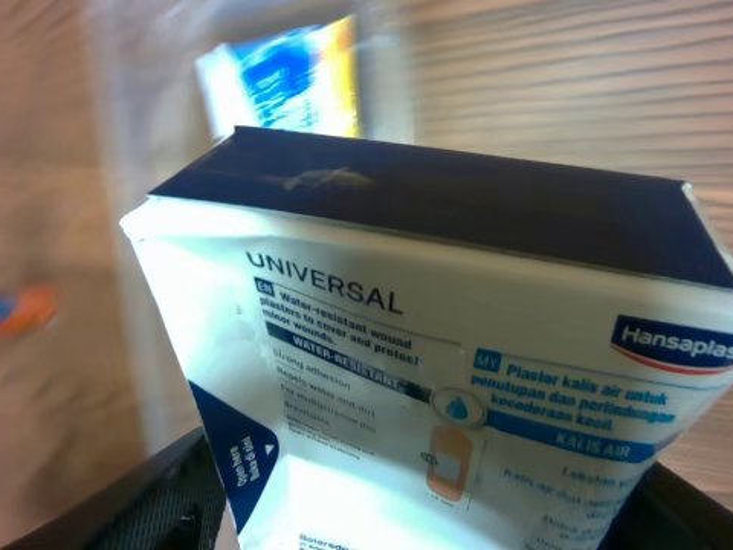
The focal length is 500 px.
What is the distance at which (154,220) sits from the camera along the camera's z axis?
0.06 m

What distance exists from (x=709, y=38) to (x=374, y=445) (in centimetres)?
27.9

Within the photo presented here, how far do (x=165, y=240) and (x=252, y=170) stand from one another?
0.048 ft

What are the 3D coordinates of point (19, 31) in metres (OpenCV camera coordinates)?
(-0.242, -0.170, 0.358)

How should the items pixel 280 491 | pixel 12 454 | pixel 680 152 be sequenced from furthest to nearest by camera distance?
1. pixel 12 454
2. pixel 680 152
3. pixel 280 491

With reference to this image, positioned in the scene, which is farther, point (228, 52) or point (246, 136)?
point (228, 52)

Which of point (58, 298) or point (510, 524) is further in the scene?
point (58, 298)

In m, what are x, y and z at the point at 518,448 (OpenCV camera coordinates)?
(0.020, 0.023, 0.064)

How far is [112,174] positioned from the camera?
35.2cm

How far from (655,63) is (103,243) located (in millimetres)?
368

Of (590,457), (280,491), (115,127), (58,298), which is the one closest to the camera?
(590,457)

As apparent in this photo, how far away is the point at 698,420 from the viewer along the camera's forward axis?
26.7cm

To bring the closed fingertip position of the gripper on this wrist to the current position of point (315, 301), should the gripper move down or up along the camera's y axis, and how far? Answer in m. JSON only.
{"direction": "up", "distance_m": 0.031}

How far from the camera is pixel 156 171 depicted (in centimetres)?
34.2

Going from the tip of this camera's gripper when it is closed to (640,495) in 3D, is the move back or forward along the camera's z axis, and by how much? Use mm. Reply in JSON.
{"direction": "back", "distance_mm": 27}

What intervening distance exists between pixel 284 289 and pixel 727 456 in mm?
310

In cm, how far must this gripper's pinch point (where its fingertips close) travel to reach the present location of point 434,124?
22.8

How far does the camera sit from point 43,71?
1.169 feet

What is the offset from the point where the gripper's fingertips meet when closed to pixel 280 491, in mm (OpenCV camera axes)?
(-22, 7, 2)

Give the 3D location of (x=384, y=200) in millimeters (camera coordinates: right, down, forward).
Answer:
(2, -9, 61)

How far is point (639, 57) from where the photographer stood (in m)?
0.25

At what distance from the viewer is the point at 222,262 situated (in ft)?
0.21

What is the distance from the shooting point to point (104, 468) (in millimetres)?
394

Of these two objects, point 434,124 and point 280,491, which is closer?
point 280,491

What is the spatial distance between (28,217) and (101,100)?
109 mm

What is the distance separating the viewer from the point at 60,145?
14.22 inches

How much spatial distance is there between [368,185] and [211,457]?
57 mm
